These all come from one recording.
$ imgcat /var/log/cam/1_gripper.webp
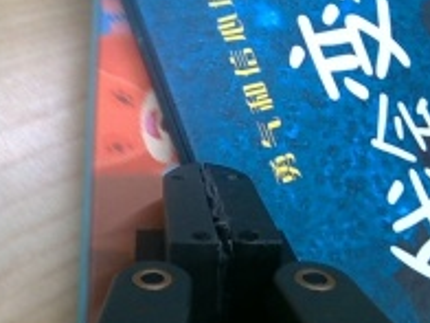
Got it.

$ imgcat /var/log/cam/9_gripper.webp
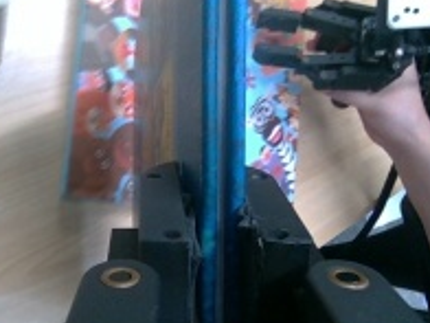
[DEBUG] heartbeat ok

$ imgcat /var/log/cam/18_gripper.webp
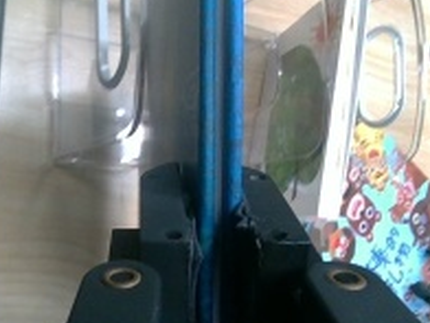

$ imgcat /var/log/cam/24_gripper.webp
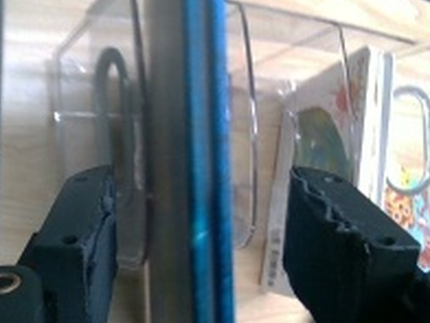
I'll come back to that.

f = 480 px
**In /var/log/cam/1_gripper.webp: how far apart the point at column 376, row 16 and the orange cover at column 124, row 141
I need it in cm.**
9.3

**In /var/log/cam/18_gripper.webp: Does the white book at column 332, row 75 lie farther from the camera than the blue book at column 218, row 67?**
yes

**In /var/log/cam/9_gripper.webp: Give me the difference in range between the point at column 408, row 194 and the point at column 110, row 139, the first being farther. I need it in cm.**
16.9

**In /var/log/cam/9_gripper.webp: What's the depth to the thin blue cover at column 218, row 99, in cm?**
9.0

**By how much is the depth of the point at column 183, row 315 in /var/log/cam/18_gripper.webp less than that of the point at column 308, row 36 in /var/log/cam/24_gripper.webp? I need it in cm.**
26.5

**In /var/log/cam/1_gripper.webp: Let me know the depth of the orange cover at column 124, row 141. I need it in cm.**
10.1

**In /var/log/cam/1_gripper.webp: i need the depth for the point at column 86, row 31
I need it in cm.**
13.6

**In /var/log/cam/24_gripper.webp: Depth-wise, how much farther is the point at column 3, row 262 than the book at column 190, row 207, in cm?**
23.5

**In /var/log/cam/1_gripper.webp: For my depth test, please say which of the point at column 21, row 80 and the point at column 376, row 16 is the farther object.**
point at column 376, row 16

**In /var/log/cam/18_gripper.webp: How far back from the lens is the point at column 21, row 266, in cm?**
33.6

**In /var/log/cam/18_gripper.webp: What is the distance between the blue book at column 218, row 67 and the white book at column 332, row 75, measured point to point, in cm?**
28.5

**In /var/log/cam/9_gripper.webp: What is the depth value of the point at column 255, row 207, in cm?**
9.1

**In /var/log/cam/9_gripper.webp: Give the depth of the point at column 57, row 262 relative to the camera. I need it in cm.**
35.9

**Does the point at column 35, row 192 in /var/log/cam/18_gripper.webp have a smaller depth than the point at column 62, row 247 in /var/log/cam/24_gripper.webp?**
no

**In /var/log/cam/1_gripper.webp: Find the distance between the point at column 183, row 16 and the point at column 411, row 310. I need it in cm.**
9.0

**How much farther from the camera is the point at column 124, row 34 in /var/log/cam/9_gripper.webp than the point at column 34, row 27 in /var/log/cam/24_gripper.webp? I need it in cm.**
5.1

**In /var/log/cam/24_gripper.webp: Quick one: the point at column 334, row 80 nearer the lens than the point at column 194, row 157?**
no

